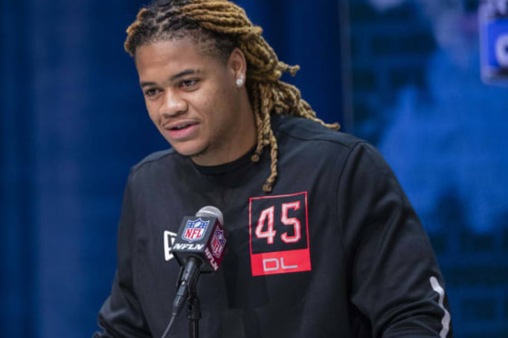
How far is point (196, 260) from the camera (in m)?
6.377
